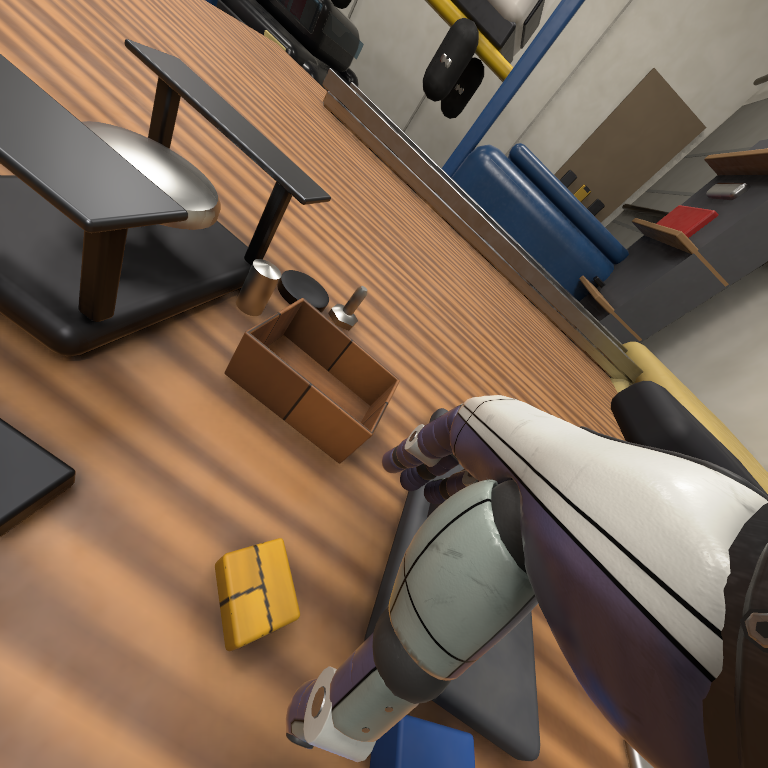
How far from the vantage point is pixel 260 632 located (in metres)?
0.189

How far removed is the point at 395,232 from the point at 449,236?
0.492 m

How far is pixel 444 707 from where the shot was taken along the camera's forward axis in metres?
0.234

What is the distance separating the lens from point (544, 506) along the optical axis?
0.064 m

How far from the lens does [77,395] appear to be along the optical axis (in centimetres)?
22.4

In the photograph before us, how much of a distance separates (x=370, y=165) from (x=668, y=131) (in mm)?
6046

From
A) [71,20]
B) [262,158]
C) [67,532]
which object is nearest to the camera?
[67,532]

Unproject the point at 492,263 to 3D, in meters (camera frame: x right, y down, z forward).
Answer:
(0.478, -0.531, 1.454)

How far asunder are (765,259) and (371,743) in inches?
125.42

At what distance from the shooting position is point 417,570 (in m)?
0.080

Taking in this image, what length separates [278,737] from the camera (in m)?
0.184

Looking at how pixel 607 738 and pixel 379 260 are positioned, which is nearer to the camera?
pixel 607 738

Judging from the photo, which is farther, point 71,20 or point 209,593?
point 71,20

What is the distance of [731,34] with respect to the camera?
4.164 metres

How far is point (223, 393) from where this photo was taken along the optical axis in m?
0.292

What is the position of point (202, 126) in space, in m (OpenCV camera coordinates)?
(-0.319, -0.453, 0.581)

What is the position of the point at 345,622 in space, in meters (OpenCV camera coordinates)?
(-0.028, 0.173, 0.240)

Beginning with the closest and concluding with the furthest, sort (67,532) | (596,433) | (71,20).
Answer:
(596,433), (67,532), (71,20)

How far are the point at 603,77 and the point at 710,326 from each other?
4.627 m

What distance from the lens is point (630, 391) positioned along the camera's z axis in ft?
0.749

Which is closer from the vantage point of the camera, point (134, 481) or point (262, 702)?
point (262, 702)

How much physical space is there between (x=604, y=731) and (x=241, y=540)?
1.300 ft

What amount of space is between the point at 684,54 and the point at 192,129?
273.18 inches
